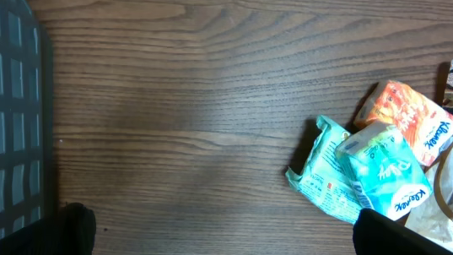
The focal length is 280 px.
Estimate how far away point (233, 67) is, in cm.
26.9
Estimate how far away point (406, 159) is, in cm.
22.0
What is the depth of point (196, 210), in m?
0.27
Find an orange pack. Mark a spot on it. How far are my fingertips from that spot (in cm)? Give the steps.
Where the fingertips would meet: at (219, 220), depth: about 9.5 cm
Orange pack: at (396, 105), depth: about 25.1 cm
Ahead = object depth - fingertip depth = 25.1 - 9.5 = 15.6 cm
Right of the fingertips: about 16.1 cm
Down from the fingertips: about -5.0 cm
Distance = sqrt(ahead^2 + right^2 + down^2) = sqrt(15.6^2 + 16.1^2 + (-5.0)^2) = 23.0 cm
